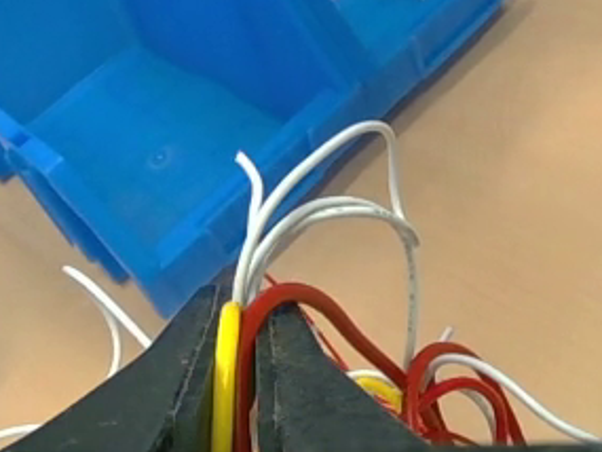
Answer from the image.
In camera coordinates, the spot at pixel (x=522, y=167) has a depth of 0.434 meters.
The depth of the spot at pixel (x=172, y=11) minus the depth of the spot at pixel (x=39, y=366) comes out to 0.076 meters.
The spot at pixel (x=58, y=317) is at a depth of 0.451 meters.
Measured from the camera, the closer of the spot at pixel (x=368, y=167) and the spot at pixel (x=277, y=315) is the spot at pixel (x=277, y=315).
As the crow flies, the spot at pixel (x=58, y=317) to the spot at pixel (x=522, y=167) is 0.262 meters.
The spot at pixel (x=136, y=182) lies at roughly 0.495 meters from the camera.
